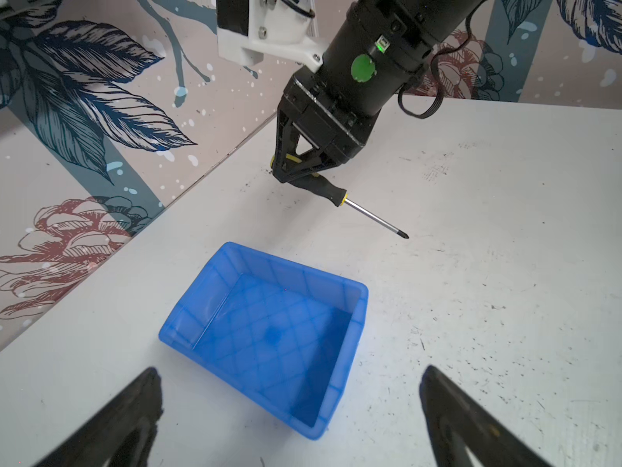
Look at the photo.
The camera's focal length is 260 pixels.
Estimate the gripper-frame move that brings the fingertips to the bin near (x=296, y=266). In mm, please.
Right: 12 millimeters, then down: 83 millimeters, then forward: 187 millimeters.
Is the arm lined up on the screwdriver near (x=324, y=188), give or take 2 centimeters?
Nope.
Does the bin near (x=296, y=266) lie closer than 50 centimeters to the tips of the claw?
Yep.
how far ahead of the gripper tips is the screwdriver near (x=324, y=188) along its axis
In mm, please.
190 millimeters.
